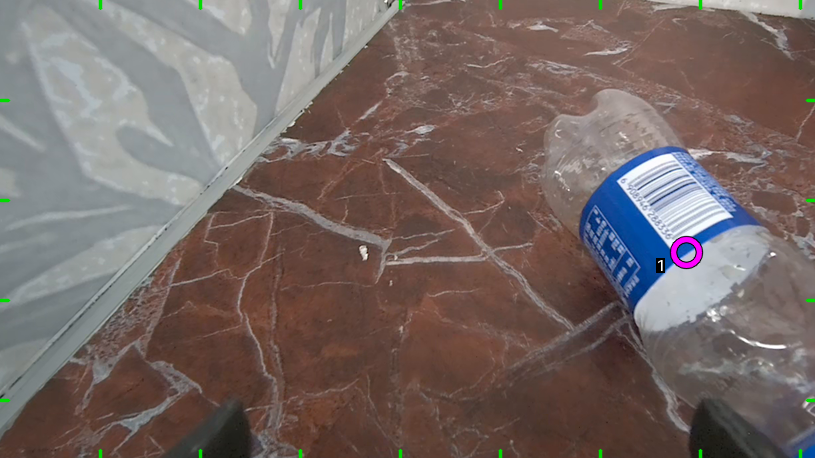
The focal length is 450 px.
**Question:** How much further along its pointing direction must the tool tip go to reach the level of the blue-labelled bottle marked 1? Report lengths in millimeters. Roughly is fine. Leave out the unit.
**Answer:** 62

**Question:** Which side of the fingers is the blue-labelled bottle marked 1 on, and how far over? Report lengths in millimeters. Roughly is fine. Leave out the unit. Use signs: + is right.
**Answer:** +74

